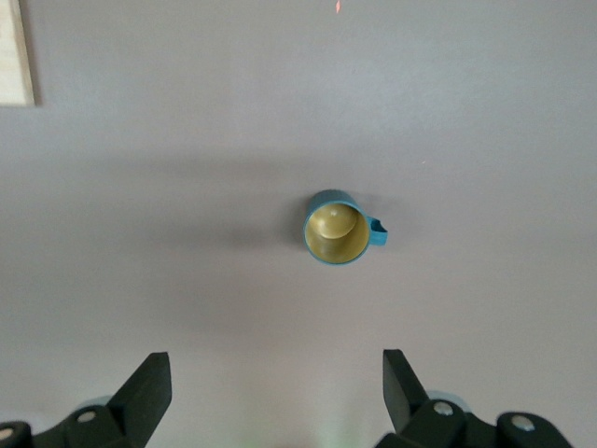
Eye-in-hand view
**Question:** What's the left-right separation from the fingertips to the cup at (339, 232)?
[a] 71 mm right
[b] 71 mm left
**Answer:** a

**Question:** Tell me whether the jaws would still fall short of the cup at (339, 232) once pushed 200 mm along their axis.
[a] No
[b] Yes
**Answer:** b

